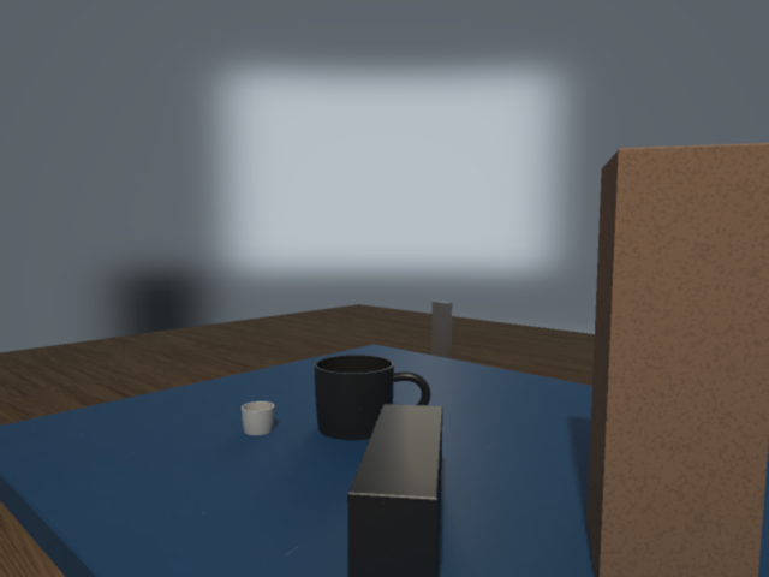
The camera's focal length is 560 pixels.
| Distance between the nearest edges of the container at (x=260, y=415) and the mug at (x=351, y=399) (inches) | 1.7 |
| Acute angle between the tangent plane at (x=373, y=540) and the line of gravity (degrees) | 0 |
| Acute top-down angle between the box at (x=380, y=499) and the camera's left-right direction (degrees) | 83 |
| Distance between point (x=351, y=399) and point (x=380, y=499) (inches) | 9.9 |
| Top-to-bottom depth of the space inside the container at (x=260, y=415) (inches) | 0.9 |
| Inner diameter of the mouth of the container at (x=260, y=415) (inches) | 1.2 |
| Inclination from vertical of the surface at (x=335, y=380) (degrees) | 0 |
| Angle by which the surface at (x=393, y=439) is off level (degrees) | 0 |
